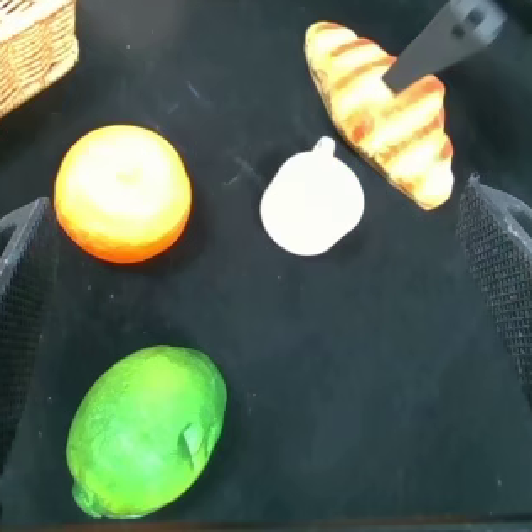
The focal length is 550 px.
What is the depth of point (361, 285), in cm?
34.2
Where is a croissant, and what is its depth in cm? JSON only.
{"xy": [389, 125], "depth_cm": 35.5}
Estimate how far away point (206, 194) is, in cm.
34.3
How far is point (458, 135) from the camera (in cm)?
41.9
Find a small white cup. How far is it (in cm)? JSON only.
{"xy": [312, 201], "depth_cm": 31.4}
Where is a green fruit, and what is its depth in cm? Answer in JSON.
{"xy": [147, 425], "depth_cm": 22.7}
